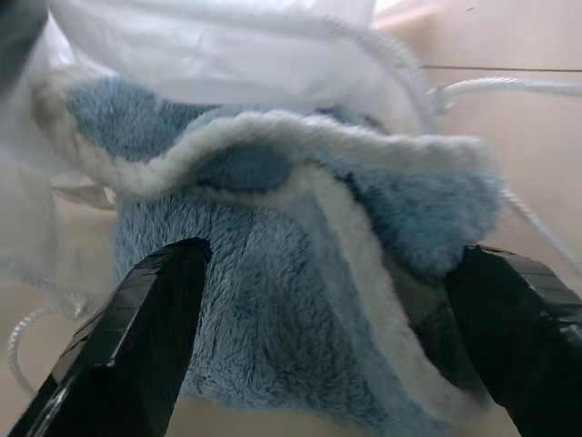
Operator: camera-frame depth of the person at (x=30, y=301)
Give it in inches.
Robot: Not in the image
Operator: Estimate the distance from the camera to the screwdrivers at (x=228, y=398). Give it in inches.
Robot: Screwdrivers not visible
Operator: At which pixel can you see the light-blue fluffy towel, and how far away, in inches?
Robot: (x=274, y=309), 3.7 inches
